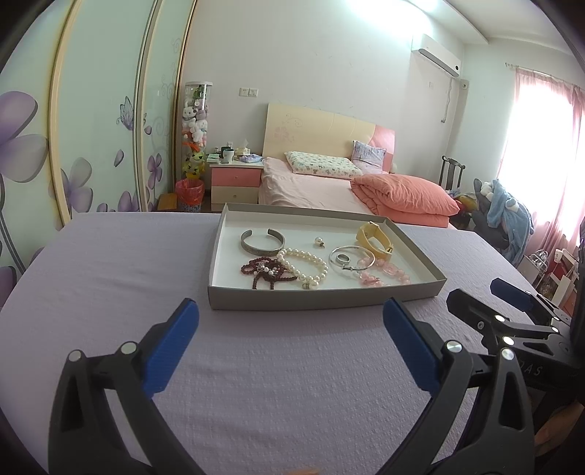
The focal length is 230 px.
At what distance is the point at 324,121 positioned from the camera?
6.615 ft

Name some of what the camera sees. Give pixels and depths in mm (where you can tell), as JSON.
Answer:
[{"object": "shallow grey cardboard tray", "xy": [407, 250], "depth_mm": 375}, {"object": "lavender-clothed tabletop", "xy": [110, 263], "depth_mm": 241}, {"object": "white pearl bracelet", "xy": [305, 266]}, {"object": "silver cuff bangle", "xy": [262, 242]}]

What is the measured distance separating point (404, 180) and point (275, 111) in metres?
1.33

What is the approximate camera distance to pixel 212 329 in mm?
202

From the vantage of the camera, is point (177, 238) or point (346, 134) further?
point (346, 134)

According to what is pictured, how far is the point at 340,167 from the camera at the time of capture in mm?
1885

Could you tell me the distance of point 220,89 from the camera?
5.547ft

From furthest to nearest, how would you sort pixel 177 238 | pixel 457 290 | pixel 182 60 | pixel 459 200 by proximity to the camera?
pixel 459 200, pixel 182 60, pixel 177 238, pixel 457 290

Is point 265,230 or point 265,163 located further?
point 265,163

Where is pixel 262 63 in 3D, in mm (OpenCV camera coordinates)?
(-272, -1665, 1636)

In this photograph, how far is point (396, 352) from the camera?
205 millimetres

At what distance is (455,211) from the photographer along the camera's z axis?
131.9 centimetres

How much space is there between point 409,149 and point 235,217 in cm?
284.5

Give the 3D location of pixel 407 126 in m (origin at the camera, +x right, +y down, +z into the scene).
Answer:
(1.448, -1.392, 2.274)

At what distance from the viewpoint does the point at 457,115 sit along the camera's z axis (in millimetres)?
2230

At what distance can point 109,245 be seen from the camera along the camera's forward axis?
271 mm

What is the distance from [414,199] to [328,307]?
1275mm

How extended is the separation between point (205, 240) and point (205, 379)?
0.723 ft
